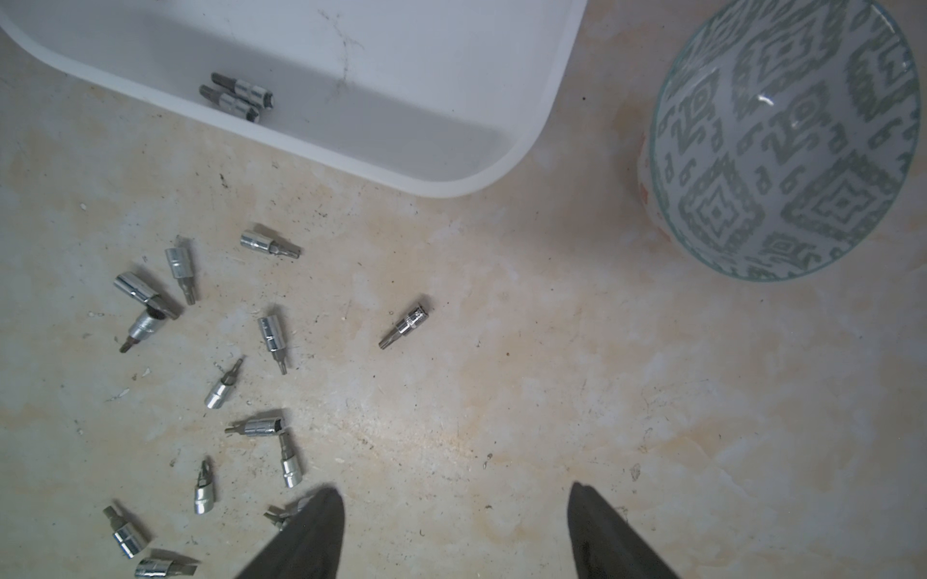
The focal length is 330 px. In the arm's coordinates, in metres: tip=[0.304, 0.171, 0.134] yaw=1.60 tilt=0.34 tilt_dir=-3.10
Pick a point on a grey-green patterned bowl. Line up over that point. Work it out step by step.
Grey-green patterned bowl: at (777, 151)
Going straight down, the gripper lands at: (460, 363)
Error right in the image ≈ 0.177 m
Error up in the image ≈ 0.121 m
Image right, in the arm's axes = (cos(yaw), sin(yaw)) = (cos(1.60), sin(1.60)) = (-0.029, 1.000)
Image up, in the arm's axes = (-sin(yaw), cos(yaw)) = (-1.000, -0.029)
Move = error right × image right + error up × image up = 0.177 × (-0.029, 1.000) + 0.121 × (-1.000, -0.029) = (-0.126, 0.173) m
Goal = tip + move = (0.304, 0.171) + (-0.126, 0.173) = (0.178, 0.344) m
Length of the move = √((-0.126)² + 0.173²) = 0.214 m
Lined up before the move (within 0.02 m)? 0.214 ≥ 0.02, so no
